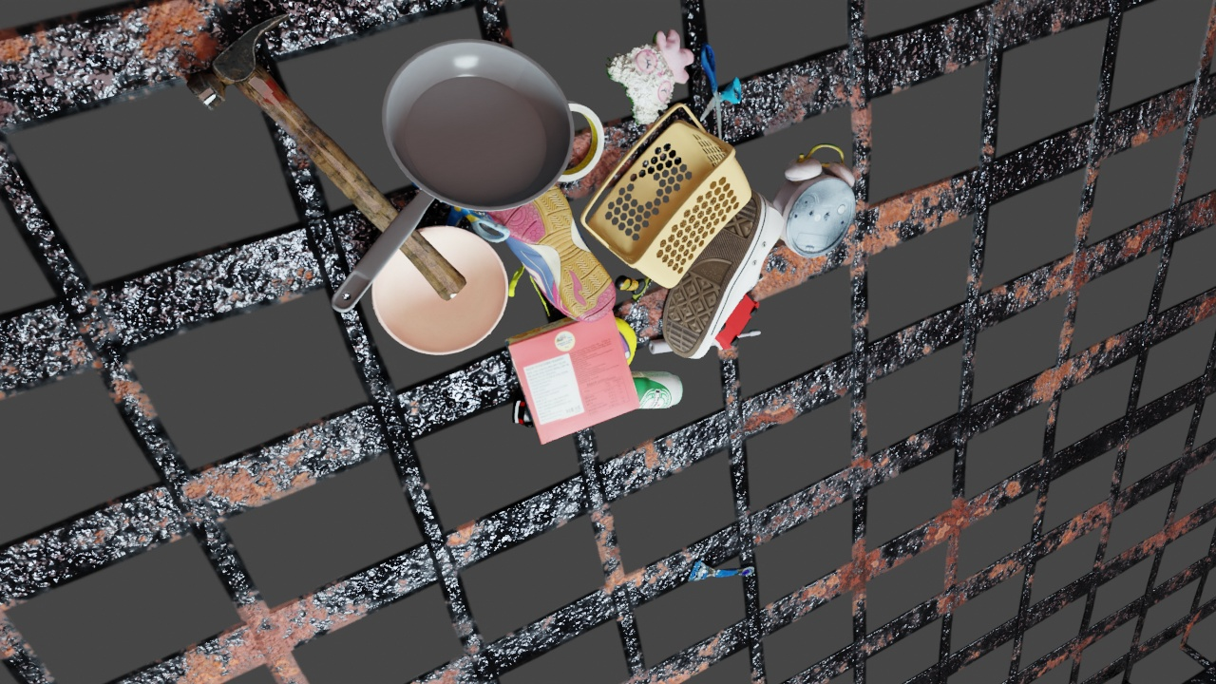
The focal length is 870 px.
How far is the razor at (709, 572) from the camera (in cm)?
153.7
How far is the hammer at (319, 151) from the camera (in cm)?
90.5
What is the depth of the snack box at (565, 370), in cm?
114.3
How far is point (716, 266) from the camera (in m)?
1.164
